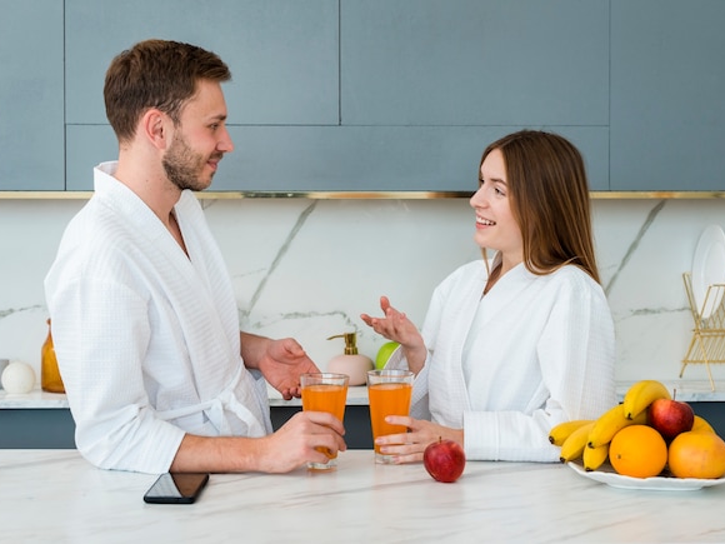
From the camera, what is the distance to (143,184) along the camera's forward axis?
6.34 ft

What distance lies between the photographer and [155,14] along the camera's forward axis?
2.93 metres

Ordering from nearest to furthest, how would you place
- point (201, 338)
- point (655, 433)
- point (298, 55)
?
point (655, 433) < point (201, 338) < point (298, 55)

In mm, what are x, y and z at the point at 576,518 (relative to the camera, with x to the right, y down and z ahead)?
(294, 337, 1339)

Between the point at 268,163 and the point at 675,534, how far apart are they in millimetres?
1955

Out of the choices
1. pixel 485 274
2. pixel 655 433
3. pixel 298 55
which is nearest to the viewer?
pixel 655 433

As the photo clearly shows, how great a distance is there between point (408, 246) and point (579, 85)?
78 centimetres

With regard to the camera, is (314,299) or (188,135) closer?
(188,135)

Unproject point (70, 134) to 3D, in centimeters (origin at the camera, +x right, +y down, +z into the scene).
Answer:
(-88, -41, 294)

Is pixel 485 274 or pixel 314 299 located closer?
pixel 485 274

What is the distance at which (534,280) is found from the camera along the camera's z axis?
6.70 feet

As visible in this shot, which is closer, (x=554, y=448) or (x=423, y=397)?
(x=554, y=448)

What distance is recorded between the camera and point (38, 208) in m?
3.29

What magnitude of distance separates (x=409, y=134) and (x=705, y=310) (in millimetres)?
1142

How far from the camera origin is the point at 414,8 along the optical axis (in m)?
2.96

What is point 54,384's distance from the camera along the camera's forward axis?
3002mm

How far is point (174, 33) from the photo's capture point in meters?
2.94

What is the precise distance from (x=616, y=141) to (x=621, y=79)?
0.19m

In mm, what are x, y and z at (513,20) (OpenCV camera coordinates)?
(459, -765, 2976)

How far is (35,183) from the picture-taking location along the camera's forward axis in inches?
116

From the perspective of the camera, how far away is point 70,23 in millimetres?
2939

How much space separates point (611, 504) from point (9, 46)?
2.30 m

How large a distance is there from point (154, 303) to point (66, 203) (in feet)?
5.53
